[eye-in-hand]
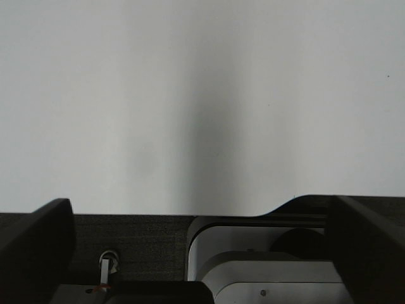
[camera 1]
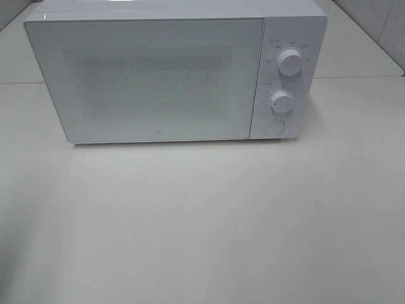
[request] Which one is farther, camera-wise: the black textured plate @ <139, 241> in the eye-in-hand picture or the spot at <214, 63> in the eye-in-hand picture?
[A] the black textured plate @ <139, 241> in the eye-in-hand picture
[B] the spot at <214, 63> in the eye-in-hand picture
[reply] A
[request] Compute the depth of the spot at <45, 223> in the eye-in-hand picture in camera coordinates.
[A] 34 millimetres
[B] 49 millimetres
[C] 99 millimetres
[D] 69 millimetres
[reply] C
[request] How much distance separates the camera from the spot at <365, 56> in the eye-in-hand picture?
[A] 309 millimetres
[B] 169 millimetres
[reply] A
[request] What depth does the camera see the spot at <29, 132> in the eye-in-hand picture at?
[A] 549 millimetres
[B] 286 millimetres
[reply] B
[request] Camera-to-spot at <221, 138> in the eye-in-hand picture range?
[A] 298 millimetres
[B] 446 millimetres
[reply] A
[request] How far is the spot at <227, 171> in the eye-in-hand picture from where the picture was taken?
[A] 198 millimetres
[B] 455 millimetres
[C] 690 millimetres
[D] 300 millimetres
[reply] D
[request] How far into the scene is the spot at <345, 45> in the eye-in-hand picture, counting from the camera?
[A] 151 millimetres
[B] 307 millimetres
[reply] B
